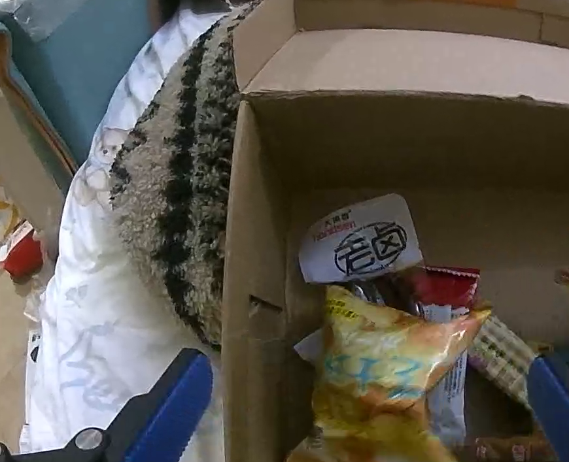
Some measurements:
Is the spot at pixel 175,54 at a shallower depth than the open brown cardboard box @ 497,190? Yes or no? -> no
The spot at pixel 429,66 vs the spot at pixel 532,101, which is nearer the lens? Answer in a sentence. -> It's the spot at pixel 532,101.
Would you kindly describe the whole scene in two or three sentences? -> An open cardboard box holds several packets, including a shiny yellow-orange one and a white one with Chinese characters. To the left of the box are a fuzzy striped fabric and a white cloth with a faint pattern. The blue-edged fingers of a gripper reach in from the bottom corners of the view.
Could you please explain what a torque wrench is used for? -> A torque wrench is used to tighten nuts and bolts to a specific torque.
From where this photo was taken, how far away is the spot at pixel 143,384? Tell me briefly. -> Approximately 0.252 m.
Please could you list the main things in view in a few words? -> Cardboard box, assorted packets, striped fuzzy fabric, white patterned cloth, gripper fingers
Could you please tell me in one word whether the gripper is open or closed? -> Open
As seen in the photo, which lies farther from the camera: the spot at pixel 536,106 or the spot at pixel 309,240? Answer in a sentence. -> The spot at pixel 309,240 is deeper.
